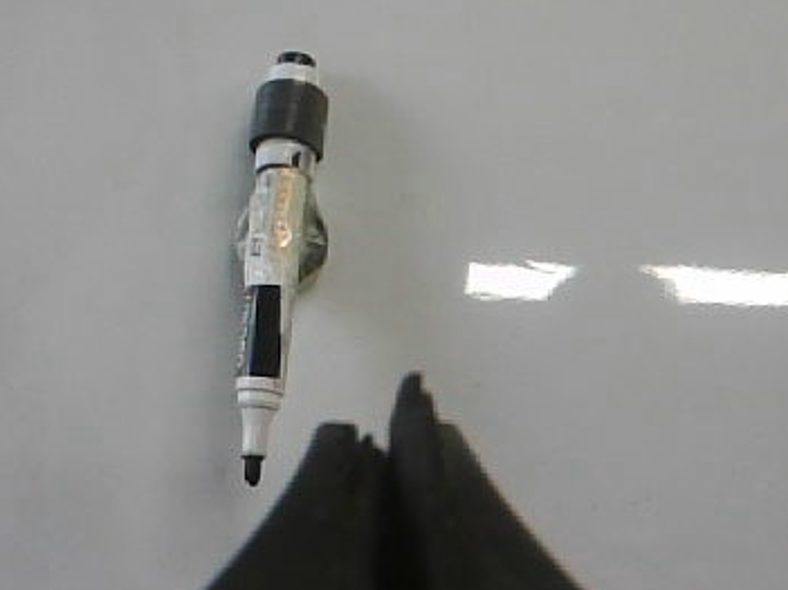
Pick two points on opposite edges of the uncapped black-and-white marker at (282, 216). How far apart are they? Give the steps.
True size: about 11.5 cm
Opposite edges: (280, 407), (285, 53)
Apparent size = sqrt((285 - 280)^2 + (407 - 53)^2) = 354 px
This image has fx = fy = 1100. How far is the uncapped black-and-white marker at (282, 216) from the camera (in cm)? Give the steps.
Depth = focal length * true size / apparent size = 1100 * 11.5 / 354 = 35.7 cm
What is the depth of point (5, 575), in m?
0.353
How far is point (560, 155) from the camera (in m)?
0.368
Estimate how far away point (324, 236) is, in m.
0.363
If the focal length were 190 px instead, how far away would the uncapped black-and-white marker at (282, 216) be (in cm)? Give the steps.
Depth = focal length * true size / apparent size = 190 * 11.5 / 354 = 6.2 cm
